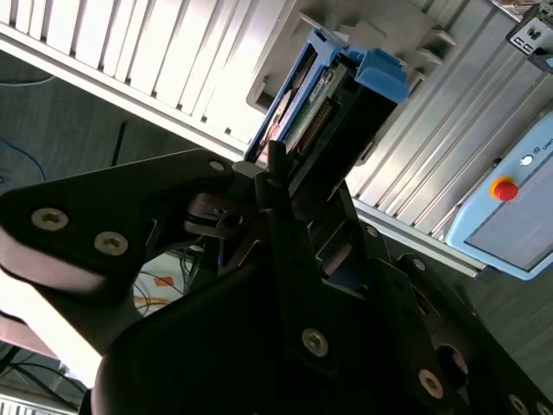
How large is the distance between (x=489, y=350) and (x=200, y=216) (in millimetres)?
92

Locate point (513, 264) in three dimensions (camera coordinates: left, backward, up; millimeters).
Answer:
(-424, -602, -106)

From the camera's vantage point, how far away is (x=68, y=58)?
18.74 inches

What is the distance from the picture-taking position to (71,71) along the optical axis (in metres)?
0.49

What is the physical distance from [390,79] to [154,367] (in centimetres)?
10.9

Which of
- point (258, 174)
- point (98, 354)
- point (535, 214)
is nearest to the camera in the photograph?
point (98, 354)

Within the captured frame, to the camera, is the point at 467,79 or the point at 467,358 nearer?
the point at 467,358

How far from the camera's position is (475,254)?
1.925ft

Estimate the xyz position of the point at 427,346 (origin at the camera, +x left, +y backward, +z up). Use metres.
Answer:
(-0.036, -0.080, -0.033)

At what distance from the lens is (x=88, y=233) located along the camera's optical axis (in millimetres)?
71

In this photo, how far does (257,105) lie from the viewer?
48.0 centimetres

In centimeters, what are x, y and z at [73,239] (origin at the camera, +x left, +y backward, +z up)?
(4.1, -6.8, -0.7)

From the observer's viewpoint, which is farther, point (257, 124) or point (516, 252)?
point (516, 252)

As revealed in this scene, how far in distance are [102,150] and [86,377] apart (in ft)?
5.13

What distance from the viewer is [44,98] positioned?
1337mm

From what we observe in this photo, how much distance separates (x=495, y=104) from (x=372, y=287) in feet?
1.71

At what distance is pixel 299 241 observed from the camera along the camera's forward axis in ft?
0.32

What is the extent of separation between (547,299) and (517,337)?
0.977 feet

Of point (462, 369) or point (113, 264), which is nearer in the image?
point (113, 264)

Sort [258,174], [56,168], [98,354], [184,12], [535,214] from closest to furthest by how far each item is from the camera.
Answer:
[98,354] < [258,174] < [184,12] < [535,214] < [56,168]

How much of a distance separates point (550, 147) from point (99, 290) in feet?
1.97

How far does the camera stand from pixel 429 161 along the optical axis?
541 mm

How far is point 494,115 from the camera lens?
0.50 meters
